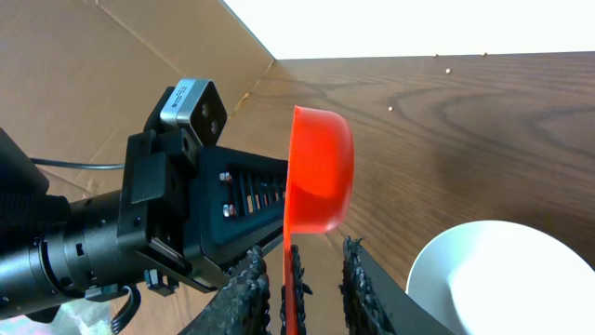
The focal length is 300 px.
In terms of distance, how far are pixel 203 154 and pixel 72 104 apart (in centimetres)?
71.7

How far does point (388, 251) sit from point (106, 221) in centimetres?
30.5

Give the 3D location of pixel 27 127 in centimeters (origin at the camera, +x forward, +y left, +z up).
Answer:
(66.8, 59.8, 8.4)

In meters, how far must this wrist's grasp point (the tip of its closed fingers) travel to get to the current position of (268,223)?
0.06

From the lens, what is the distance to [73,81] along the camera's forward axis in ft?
2.25

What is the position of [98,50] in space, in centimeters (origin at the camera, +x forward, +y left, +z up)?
(69.2, 45.5, 26.6)

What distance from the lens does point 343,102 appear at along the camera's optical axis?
1.914 feet

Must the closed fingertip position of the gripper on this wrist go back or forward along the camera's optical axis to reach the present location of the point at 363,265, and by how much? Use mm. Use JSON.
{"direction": "back", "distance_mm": 17}

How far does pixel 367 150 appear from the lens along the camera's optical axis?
475 millimetres

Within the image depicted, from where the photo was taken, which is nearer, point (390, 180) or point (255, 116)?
point (390, 180)

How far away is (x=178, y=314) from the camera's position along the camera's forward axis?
552 millimetres

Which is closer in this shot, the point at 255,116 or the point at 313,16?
the point at 313,16

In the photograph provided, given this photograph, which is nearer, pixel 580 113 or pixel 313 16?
pixel 580 113

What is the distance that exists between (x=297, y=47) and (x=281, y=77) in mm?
94

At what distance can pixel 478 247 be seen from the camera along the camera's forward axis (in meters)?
0.25

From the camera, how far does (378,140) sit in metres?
0.47

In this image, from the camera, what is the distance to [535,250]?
0.723ft

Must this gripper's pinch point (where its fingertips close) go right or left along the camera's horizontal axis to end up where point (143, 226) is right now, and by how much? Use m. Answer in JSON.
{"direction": "left", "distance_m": 0.062}

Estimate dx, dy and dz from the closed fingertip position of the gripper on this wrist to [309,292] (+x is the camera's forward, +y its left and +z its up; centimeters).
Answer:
(29.7, -1.9, -13.0)

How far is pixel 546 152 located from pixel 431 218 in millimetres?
133

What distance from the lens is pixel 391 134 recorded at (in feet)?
1.51

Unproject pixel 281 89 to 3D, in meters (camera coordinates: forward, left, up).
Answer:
(0.789, 0.035, 0.198)

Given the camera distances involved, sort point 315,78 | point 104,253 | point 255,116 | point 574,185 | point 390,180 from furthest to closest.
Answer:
point 255,116
point 315,78
point 390,180
point 574,185
point 104,253

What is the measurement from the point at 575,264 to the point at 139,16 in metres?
0.87

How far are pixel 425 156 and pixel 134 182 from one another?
0.36m

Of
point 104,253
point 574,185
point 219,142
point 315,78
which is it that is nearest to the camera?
point 104,253

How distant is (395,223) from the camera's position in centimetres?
37.7
